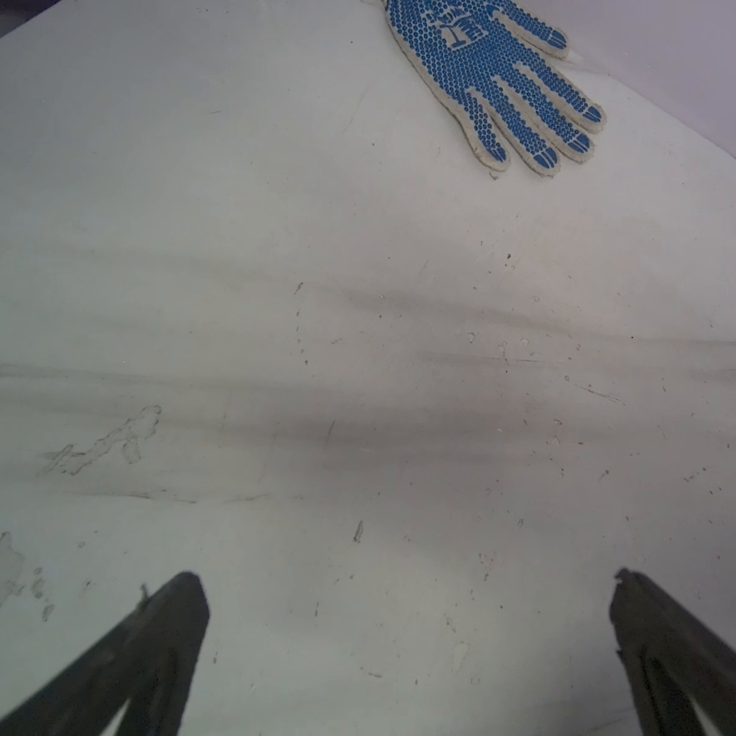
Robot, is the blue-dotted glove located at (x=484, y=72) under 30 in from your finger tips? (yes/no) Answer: Yes
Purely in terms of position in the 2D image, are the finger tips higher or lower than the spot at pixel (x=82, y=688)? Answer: Higher
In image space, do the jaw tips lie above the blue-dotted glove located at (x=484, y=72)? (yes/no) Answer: No
